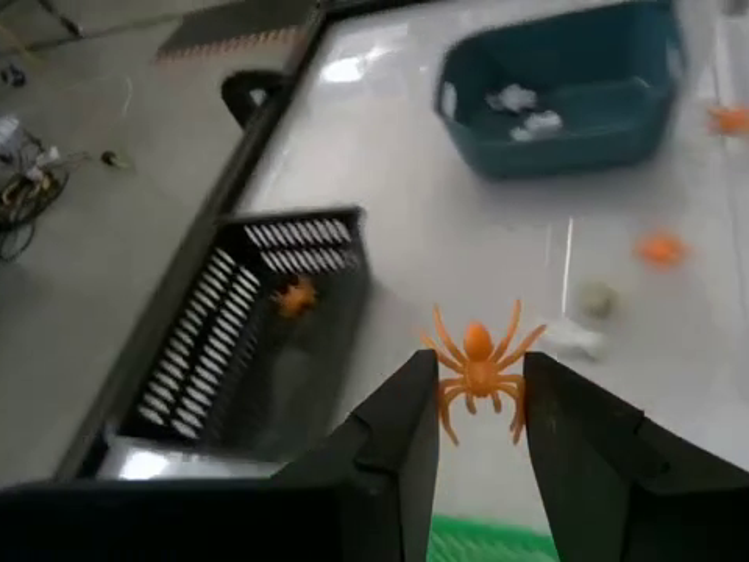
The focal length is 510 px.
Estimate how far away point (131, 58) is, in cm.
299.1
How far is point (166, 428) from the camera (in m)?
0.287
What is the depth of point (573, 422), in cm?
7.6
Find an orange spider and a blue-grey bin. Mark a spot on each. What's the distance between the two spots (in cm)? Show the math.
Orange spider: at (298, 298), depth ≈ 33.9 cm
Blue-grey bin: at (596, 56), depth ≈ 36.1 cm
Offset across the image ≈ 27.0 cm
Depth offset = 36.1 - 33.9 = 2.2 cm
Distance = √(offset across the image² + depth offset²) = √(27.0² + 2.2²) = 27.1 cm
